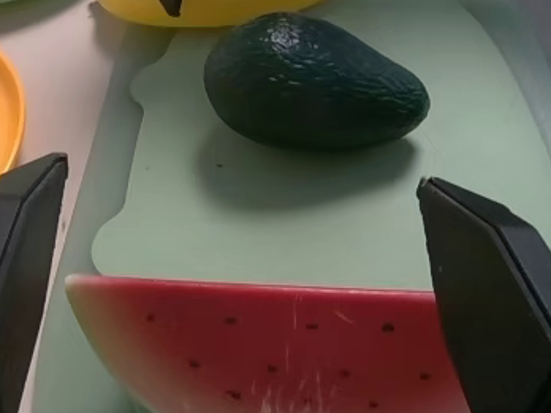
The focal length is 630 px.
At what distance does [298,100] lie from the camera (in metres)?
0.23

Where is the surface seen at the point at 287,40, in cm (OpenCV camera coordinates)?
(0.4, -6.1, 22.6)

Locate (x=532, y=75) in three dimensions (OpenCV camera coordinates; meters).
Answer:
(0.109, -0.057, 0.280)

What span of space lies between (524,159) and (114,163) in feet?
0.54

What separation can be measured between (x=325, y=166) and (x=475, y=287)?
0.500ft

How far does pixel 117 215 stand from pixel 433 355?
0.443 ft

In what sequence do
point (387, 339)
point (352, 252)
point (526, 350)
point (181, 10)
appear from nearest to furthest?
point (526, 350) < point (387, 339) < point (352, 252) < point (181, 10)

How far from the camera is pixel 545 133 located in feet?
0.85

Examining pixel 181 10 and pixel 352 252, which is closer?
pixel 352 252

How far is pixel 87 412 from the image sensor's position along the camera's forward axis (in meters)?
0.20

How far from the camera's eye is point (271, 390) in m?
0.17

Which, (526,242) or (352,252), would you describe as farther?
(352,252)

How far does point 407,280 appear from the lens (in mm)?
223

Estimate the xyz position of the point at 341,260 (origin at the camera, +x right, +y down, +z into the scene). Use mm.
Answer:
(23, 19, 229)

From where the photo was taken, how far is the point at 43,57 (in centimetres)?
31.5

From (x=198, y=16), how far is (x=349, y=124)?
0.392 feet

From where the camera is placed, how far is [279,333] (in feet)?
0.52

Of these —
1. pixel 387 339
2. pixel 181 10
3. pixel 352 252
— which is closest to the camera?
pixel 387 339

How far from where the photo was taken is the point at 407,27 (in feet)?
1.01

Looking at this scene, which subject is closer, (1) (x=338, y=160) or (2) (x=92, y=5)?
(1) (x=338, y=160)

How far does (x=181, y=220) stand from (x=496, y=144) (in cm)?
12.7

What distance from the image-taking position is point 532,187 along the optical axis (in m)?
0.24

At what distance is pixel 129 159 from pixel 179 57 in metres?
0.07
